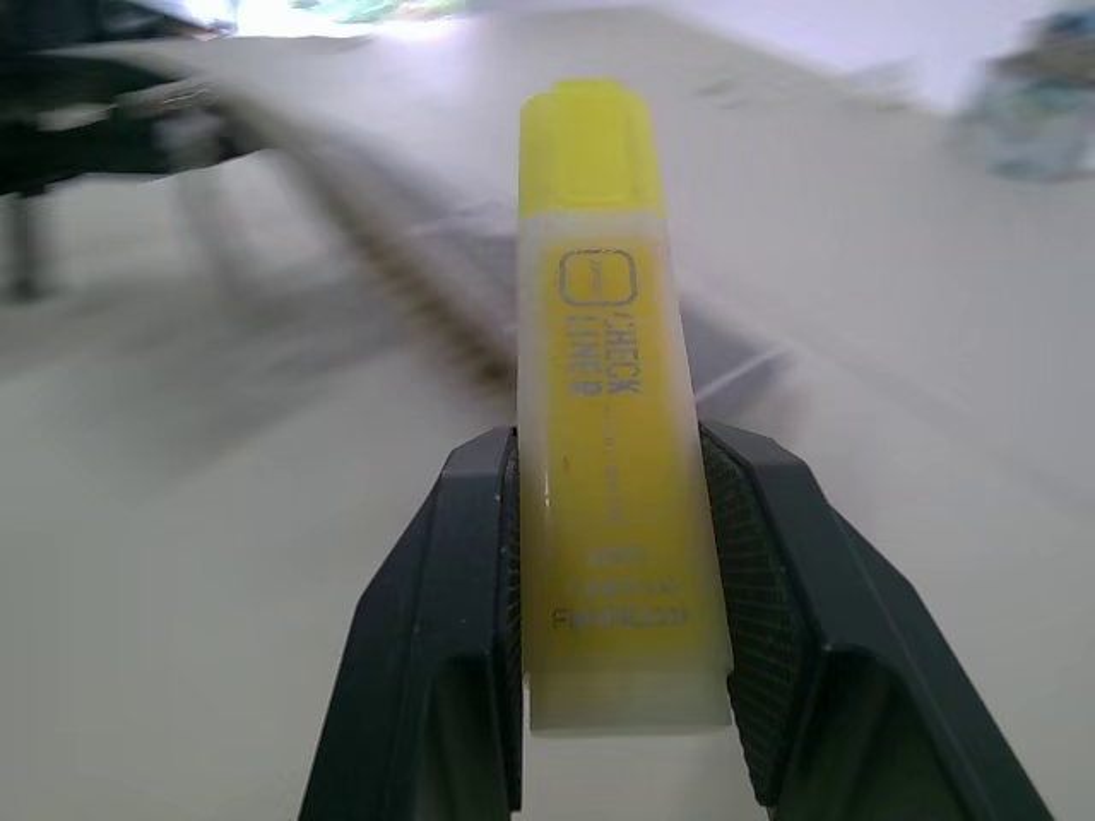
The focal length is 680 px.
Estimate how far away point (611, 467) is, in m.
0.083
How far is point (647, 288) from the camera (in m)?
0.100
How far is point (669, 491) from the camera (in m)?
0.082
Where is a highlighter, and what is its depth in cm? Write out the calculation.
Pixel: (604, 377)
Edge pixels: (518, 409), (694, 404)
Size in pixels = √((694 − 518)² + (409 − 404)²) = 176 px
Actual size ≈ 2.3 cm
Distance = focal length × actual size ÷ size in pixels = 680 × 2.3 ÷ 176 = 8.9 cm
